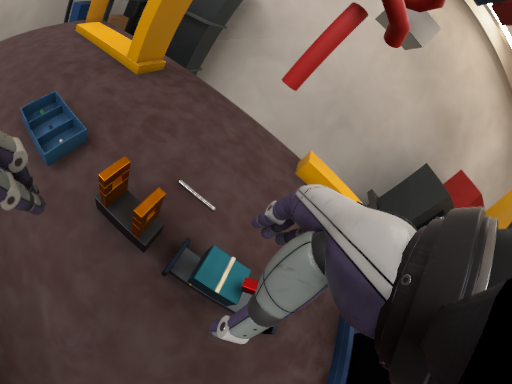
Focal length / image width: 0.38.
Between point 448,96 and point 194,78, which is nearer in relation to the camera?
point 194,78

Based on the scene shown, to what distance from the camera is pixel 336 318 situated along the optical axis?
1.304ft

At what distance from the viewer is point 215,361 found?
0.708 feet

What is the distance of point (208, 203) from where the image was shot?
1.223 ft

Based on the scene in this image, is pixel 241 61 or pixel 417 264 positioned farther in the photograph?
pixel 241 61

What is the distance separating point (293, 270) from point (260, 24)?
2.024 metres

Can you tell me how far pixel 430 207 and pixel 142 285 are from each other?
167.2 cm

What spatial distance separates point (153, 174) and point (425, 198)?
172.3 cm

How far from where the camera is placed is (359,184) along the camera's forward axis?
1973 mm

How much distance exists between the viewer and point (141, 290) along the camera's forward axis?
0.734ft

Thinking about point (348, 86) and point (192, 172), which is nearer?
point (192, 172)

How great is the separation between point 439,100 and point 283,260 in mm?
2223

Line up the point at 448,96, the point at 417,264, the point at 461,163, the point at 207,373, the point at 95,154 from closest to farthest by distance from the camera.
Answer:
the point at 417,264
the point at 207,373
the point at 95,154
the point at 448,96
the point at 461,163

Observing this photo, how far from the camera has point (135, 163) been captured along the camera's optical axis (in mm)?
329

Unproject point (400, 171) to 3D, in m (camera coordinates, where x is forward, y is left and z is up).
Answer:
(1.699, -1.559, 0.221)

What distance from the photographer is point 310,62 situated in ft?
1.511

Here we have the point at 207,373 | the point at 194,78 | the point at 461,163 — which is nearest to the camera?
the point at 207,373

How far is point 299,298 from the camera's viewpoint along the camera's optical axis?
3.01 inches

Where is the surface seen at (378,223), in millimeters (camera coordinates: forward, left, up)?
(59, -43, -11)

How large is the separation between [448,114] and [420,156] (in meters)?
0.570

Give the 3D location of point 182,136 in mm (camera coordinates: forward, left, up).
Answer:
(444, 181, 136)

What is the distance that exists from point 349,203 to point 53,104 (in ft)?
1.887

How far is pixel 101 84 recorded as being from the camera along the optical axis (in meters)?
0.363
